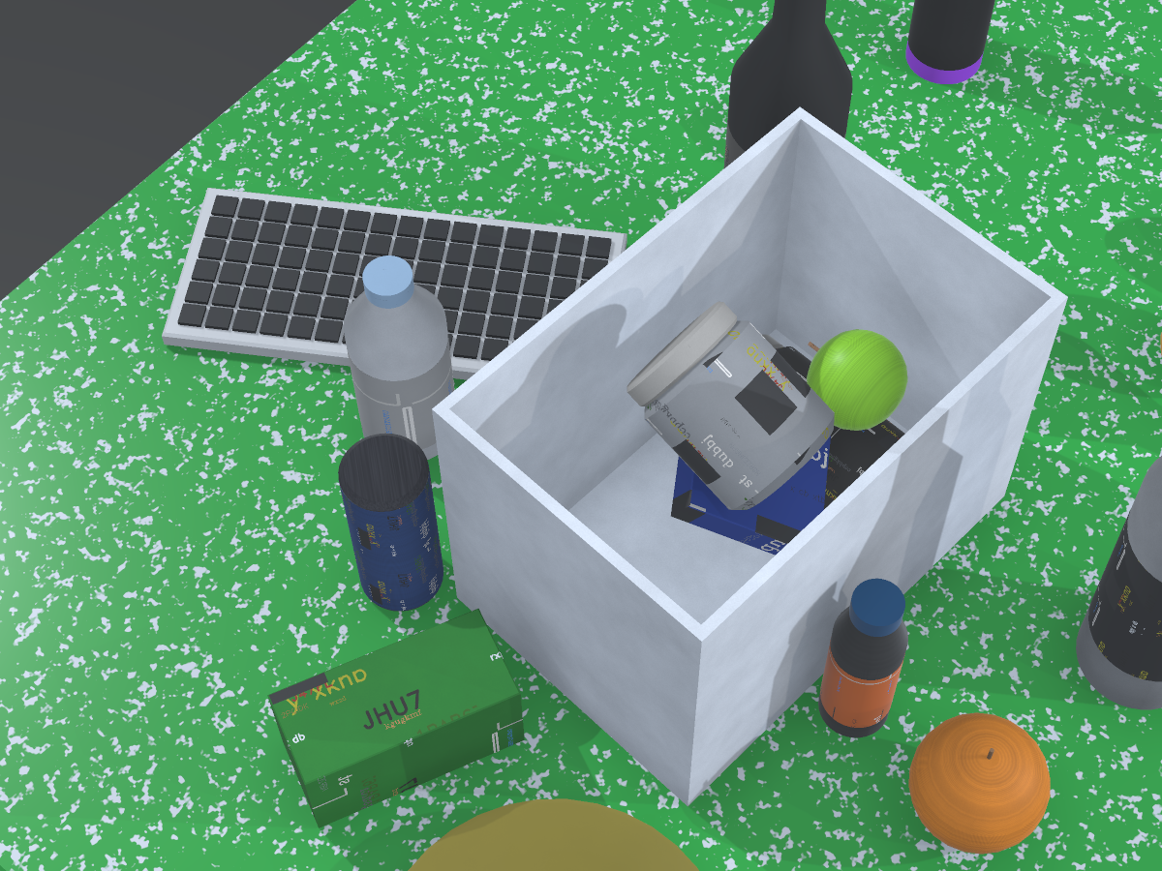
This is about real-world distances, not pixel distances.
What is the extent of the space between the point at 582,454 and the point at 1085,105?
50.0 centimetres

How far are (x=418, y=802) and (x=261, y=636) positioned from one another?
0.497 ft

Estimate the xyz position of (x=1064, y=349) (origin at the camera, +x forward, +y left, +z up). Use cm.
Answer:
(140.2, -32.8, 5.8)

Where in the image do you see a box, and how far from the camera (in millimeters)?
(399, 717), 1189 millimeters

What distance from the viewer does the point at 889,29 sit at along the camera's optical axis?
1559 millimetres

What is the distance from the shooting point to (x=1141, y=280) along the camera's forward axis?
4.698 feet

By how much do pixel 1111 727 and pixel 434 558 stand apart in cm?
42.5

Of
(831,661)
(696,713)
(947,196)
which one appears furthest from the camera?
(947,196)

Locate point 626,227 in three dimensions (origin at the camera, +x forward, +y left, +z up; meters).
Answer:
(1.461, -0.033, 0.147)

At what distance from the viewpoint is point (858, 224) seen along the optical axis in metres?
1.252

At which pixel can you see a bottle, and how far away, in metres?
(398,353), 1.259 metres

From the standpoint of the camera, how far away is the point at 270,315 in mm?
1403

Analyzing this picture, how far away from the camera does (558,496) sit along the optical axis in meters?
1.309

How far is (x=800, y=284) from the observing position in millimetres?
1348

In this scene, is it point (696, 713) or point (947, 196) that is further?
point (947, 196)

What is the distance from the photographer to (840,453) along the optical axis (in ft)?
4.160

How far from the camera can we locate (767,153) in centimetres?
122.1

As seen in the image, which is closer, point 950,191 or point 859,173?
point 859,173

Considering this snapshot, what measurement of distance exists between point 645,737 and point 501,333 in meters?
0.322
